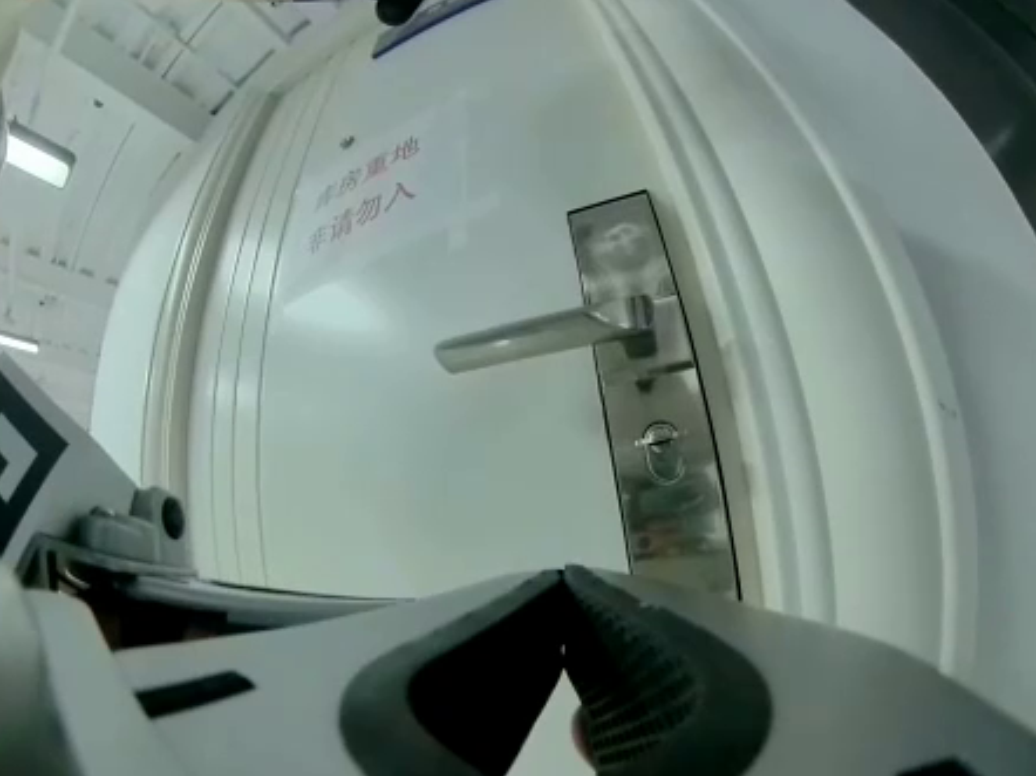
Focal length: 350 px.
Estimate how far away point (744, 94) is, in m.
0.192
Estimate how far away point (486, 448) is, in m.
0.260
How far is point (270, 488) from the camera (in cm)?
33.3
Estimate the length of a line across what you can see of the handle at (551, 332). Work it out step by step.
Actual size ≈ 12.6 cm
Endpoints: (436, 356), (652, 312)
Size in pixels = sqrt((652 - 436)^2 + (356 - 312)^2) = 220 px
